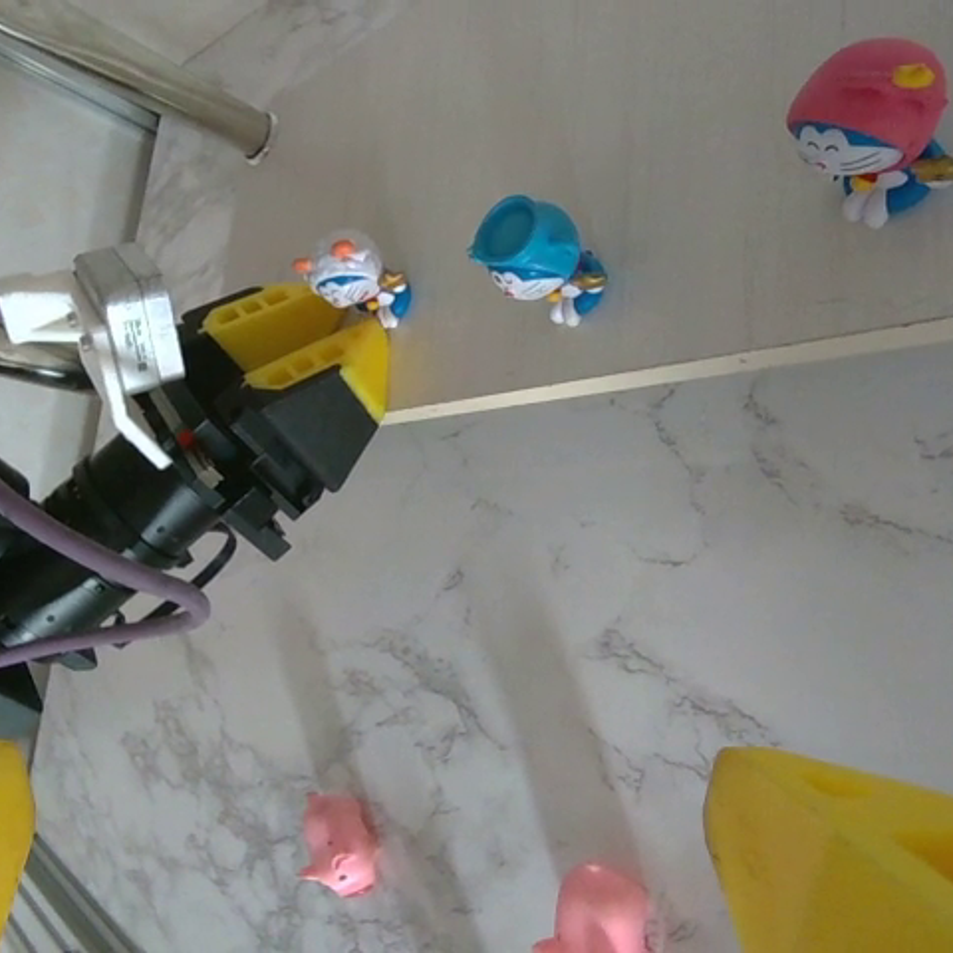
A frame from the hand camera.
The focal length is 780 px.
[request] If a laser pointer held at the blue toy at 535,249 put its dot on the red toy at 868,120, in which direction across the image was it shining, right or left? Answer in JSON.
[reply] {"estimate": "right"}
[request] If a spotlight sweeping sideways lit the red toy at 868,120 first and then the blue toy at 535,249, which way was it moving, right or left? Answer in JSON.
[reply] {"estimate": "left"}
